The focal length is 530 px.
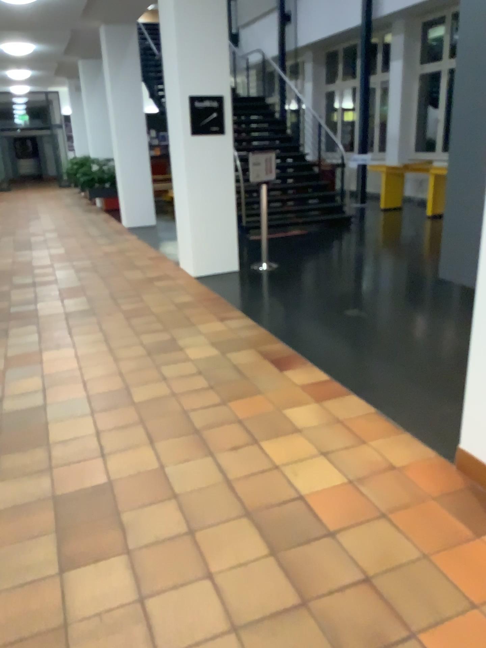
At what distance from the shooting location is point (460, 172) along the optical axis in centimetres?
218

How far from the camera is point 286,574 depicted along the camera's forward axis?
6.21ft

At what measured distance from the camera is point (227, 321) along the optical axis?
15.1 feet

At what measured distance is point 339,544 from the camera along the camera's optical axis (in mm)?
2023

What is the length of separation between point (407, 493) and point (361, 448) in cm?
39

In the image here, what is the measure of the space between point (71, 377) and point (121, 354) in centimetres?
45

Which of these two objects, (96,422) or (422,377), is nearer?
(96,422)

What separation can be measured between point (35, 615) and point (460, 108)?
96.6 inches

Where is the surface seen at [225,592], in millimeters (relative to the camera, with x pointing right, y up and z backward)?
(-58, -956, -1833)

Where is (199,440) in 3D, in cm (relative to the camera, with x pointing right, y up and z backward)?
(-22, -65, -280)

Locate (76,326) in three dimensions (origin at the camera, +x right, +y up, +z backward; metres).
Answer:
(-1.45, -0.08, -4.62)

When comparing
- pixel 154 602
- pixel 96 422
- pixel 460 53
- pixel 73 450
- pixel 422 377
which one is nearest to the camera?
pixel 154 602

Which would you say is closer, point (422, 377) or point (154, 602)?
point (154, 602)

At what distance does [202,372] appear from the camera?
364 centimetres

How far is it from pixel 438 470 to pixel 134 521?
4.51ft

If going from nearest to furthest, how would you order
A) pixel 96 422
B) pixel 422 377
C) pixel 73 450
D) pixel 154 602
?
pixel 154 602 → pixel 73 450 → pixel 96 422 → pixel 422 377

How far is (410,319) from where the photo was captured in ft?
14.6

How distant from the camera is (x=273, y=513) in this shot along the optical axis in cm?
221

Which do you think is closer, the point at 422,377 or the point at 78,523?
the point at 78,523

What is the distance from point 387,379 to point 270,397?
0.78 metres

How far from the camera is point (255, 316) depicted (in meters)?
4.74

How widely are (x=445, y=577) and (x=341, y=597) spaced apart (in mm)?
379

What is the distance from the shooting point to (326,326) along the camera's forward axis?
4.38 metres
